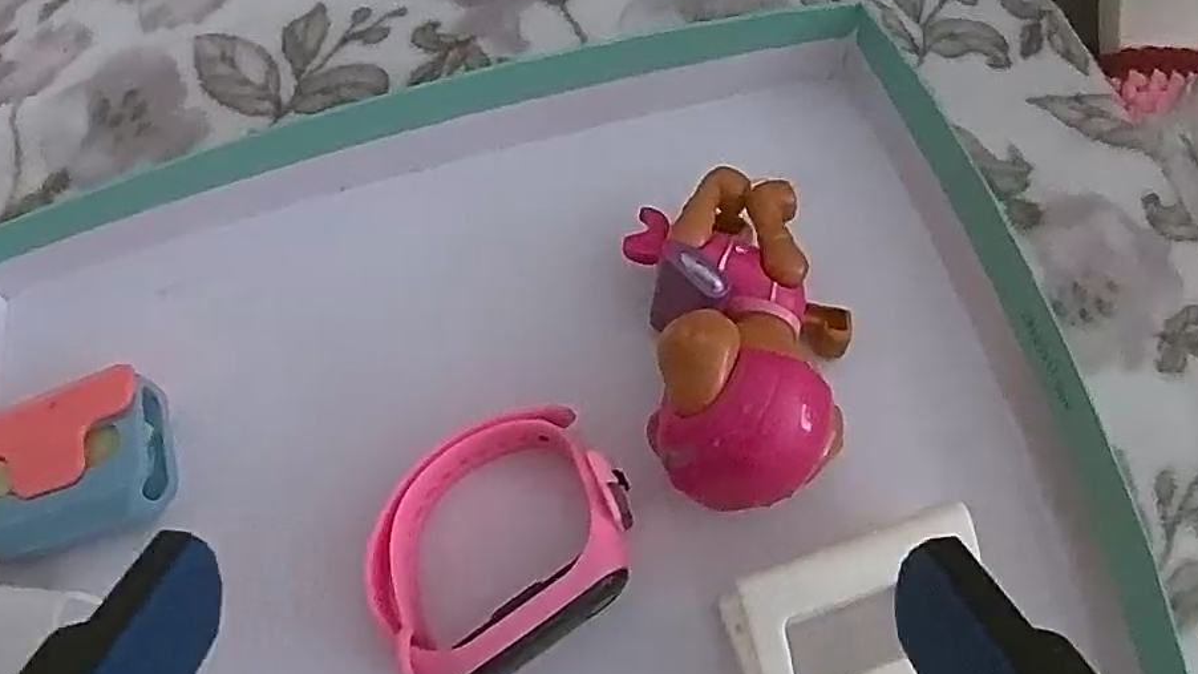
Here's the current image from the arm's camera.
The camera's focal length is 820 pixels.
Measured from the camera, the pink puppy toy at (747, 420) is 15cm away.
The distance separating the pink puppy toy at (747, 420) and the pink watch at (554, 606) is roughly 5cm.
The pink watch is approximately 6cm in width.
